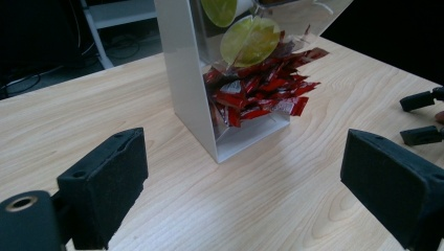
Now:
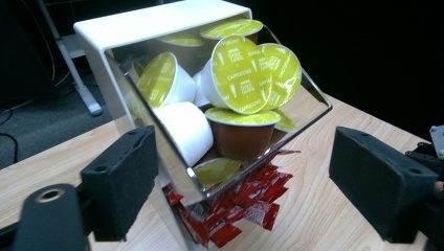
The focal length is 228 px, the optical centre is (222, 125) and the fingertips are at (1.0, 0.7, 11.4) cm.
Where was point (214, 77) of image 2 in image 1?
out of view
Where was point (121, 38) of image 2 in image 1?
out of view
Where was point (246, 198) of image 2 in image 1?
[277, 91]
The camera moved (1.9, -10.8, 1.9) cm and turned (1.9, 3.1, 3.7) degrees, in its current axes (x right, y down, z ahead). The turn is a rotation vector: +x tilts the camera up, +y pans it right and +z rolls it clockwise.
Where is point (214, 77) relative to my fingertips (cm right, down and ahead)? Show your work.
In image 1: out of view, so can't triangulate
Depth: about 14.5 cm
Right of the camera = (x - centre x) * depth / focal length = (214 - 222) * 14.5 / 228 = -0.5 cm
Down from the camera = (y - centre y) * depth / focal length = (77 - 125) * 14.5 / 228 = -3.1 cm
Offset = (right, down, depth) - fingertips = (-0.5, -3.1, 14.5) - (1.0, 0.7, 11.4) = (-1.5, -3.8, 3.1) cm
Between the fingers? no
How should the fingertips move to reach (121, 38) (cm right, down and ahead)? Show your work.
In image 1: out of view, so can't triangulate
Depth: about 15.5 cm
Right of the camera = (x - centre x) * depth / focal length = (121 - 222) * 15.5 / 228 = -6.9 cm
Down from the camera = (y - centre y) * depth / focal length = (38 - 125) * 15.5 / 228 = -5.9 cm
Offset = (right, down, depth) - fingertips = (-6.9, -5.9, 15.5) - (1.0, 0.7, 11.4) = (-7.9, -6.6, 4.1) cm
Between the fingers? no
